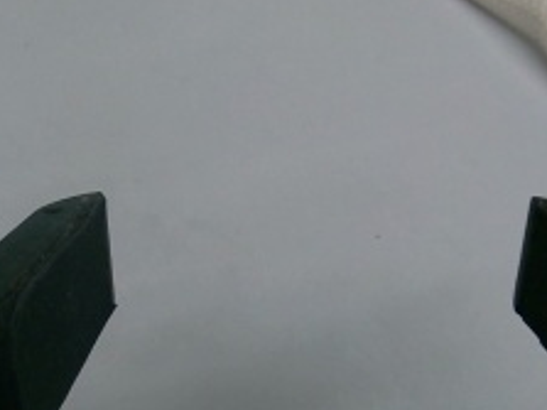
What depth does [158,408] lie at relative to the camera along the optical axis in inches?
5.68

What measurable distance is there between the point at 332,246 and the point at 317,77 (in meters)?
0.090

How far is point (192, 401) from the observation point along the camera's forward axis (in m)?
0.146

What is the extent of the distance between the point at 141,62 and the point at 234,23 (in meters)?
0.052

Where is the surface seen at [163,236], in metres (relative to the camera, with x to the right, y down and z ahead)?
(-0.037, 0.011, 0.179)

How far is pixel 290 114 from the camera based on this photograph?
0.220 metres

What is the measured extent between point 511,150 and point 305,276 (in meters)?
0.103

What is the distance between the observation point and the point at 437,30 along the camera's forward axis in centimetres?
26.1

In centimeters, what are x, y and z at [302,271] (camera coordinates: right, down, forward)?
(0.9, 2.1, 17.3)

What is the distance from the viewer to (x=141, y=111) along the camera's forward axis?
0.713ft

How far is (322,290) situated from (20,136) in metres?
0.134

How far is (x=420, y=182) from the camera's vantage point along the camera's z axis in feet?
0.655

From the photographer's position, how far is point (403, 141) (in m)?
0.213

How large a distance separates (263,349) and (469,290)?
6.9cm

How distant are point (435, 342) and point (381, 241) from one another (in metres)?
0.038

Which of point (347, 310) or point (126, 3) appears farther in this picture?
point (126, 3)

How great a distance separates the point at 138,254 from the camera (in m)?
0.174

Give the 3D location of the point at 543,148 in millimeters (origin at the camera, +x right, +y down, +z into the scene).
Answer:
(107, -23, 213)

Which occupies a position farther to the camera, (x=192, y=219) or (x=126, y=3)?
(x=126, y=3)

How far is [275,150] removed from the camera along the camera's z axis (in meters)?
0.206
